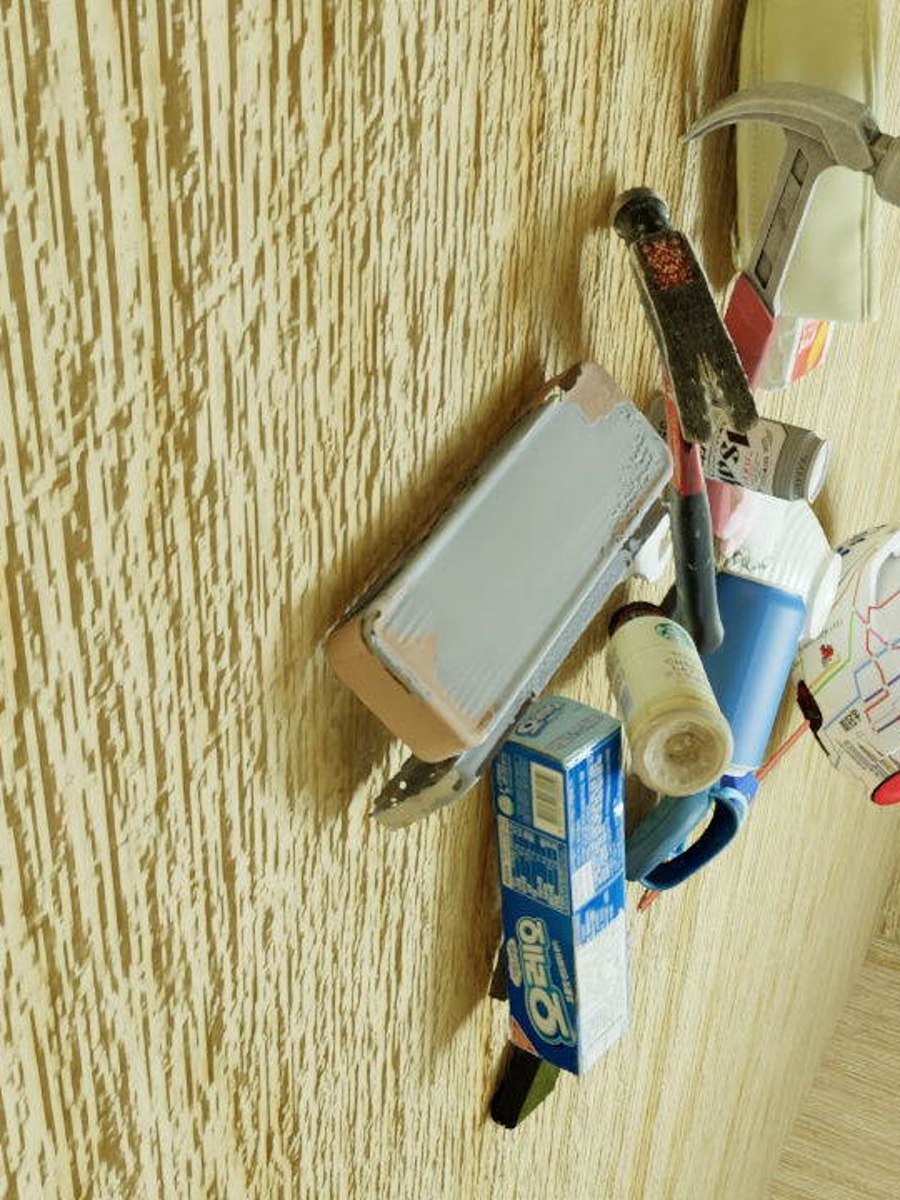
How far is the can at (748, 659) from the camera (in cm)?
115.4
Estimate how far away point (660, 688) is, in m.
0.86
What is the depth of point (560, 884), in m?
0.84
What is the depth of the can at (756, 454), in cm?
90.5
